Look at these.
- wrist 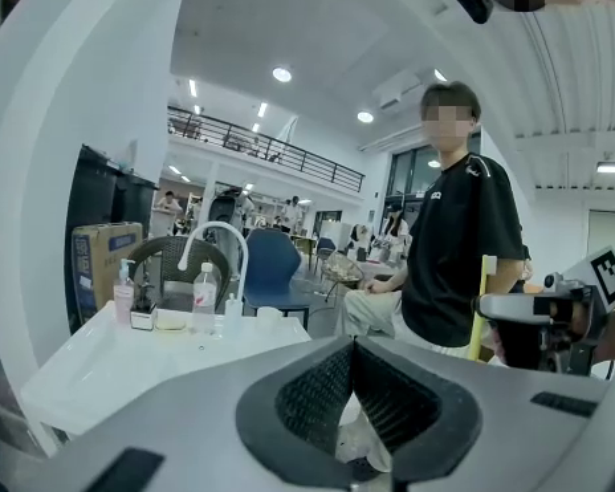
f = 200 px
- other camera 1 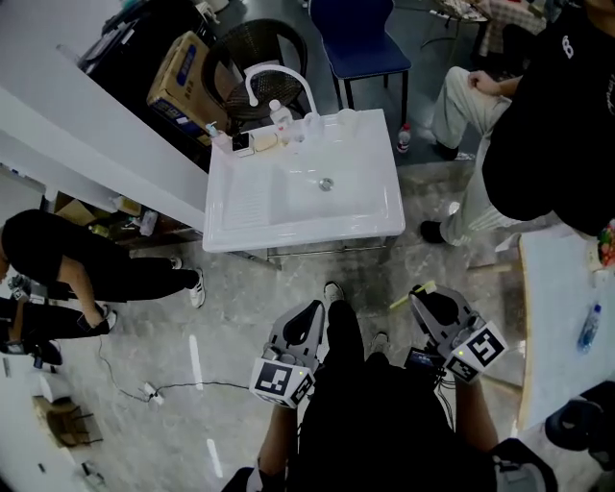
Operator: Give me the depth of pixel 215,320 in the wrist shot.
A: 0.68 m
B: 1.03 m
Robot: A
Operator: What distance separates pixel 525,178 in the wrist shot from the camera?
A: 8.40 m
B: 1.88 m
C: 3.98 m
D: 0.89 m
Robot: B
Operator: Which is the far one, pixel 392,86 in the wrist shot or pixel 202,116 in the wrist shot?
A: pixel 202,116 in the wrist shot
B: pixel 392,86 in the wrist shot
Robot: A
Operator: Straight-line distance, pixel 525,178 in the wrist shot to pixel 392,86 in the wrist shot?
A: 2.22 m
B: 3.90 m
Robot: B
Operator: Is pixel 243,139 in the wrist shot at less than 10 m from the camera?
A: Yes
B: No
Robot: A
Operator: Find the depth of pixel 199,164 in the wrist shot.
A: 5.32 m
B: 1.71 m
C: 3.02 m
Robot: A
